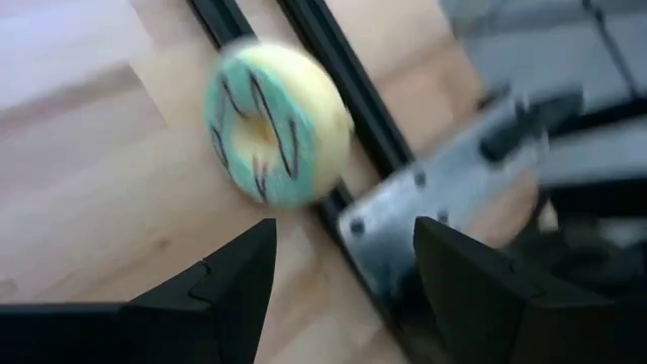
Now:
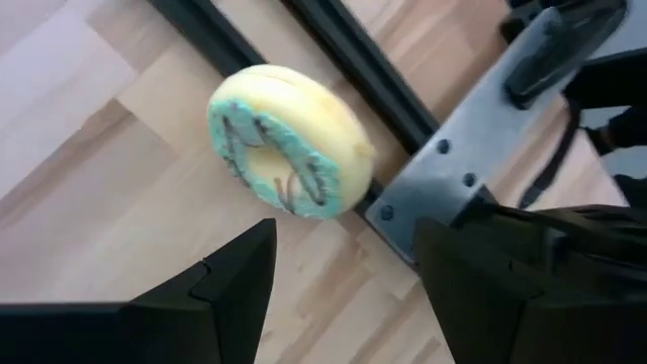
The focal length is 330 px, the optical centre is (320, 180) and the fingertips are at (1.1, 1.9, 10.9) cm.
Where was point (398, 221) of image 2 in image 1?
[368, 241]
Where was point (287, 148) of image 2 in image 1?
[273, 103]
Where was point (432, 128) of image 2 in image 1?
[408, 158]
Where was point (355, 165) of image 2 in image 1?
[332, 133]
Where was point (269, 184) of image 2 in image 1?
[246, 163]
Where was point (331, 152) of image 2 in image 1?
[313, 111]
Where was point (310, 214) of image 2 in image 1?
[280, 197]
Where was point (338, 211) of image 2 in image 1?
[307, 193]
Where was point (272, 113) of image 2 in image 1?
[267, 67]
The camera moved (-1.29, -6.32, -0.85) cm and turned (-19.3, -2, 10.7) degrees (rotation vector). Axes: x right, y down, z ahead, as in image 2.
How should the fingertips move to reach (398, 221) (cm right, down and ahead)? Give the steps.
Match in image 1: (368, 241)
Lens distortion: small
With the camera's turn undone = (368, 241) rotated by (19.3, 2, -10.7) degrees = (380, 118)
Shift in y = 118 - 221 = -103 px
Pixels from centre = 118 - 180 = -62 px
Depth = (focal length * move down - pixels from centre * move ahead) / shift = (330 * (-6.32) - (-62) * (-0.85)) / (-103) = (-2085.6 - 52.7) / (-103) = -2138.3 / (-103) = 20.8 cm
Right of the camera = (x - centre x) * depth / focal length = (398 - 320) * 20.8 / 330 = 4.9 cm
Down from the camera = (y - centre y) * depth / focal length = (221 - 180) * 20.8 / 330 = 2.6 cm
Offset = (right, down, depth) - fingertips = (4.9, 2.6, 20.8) - (1.1, 1.9, 10.9) = (3.8, 0.7, 9.9) cm
Is that point where the fingertips would close? no
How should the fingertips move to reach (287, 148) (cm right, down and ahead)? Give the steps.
Match in image 1: (273, 103)
Lens distortion: small
With the camera's turn undone = (273, 103) rotated by (19.3, 2, -10.7) degrees = (252, -17)
Shift in y = -17 - 148 = -165 px
Pixels from centre = -17 - 180 = -197 px
Depth = (focal length * move down - pixels from centre * move ahead) / shift = (330 * (-6.32) - (-197) * (-0.85)) / (-165) = (-2085.6 - 167.45) / (-165) = -2253.05 / (-165) = 13.7 cm
Right of the camera = (x - centre x) * depth / focal length = (287 - 320) * 13.7 / 330 = -1.4 cm
Down from the camera = (y - centre y) * depth / focal length = (148 - 180) * 13.7 / 330 = -1.3 cm
Offset = (right, down, depth) - fingertips = (-1.4, -1.3, 13.7) - (1.1, 1.9, 10.9) = (-2.5, -3.2, 2.8) cm
Is that point where the fingertips would close? no
